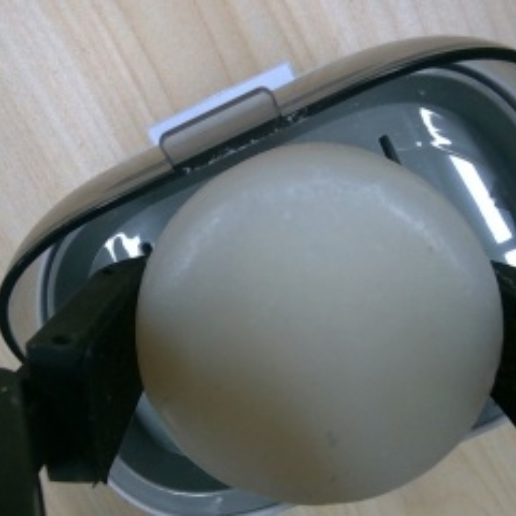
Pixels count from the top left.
How wide is the pale egg, for grasping purposes?
(A) 0.116 meters
(B) 0.062 meters
B
distance camera the pale egg
(A) 0.075 meters
(B) 0.145 meters
A
